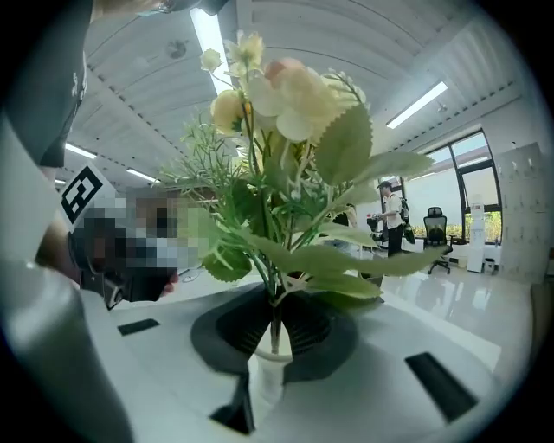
The spot at (x=382, y=146) is more remote from the camera than the spot at (x=382, y=131) by fifty-six centimetres.
The straight-line distance between the spot at (x=382, y=146) and the spot at (x=382, y=131) is seventy-five centimetres.
